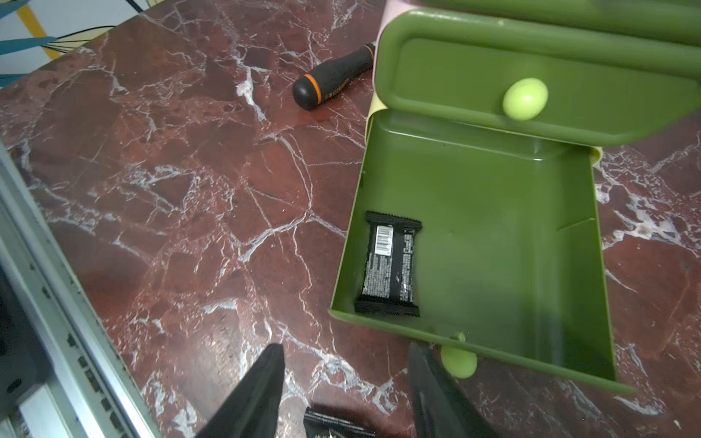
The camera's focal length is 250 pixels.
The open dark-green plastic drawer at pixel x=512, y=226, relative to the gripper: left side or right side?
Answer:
right
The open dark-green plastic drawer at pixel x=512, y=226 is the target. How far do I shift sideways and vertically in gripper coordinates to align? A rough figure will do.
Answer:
17 centimetres right and 3 centimetres down
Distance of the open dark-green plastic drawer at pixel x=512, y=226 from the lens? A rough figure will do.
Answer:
24 centimetres
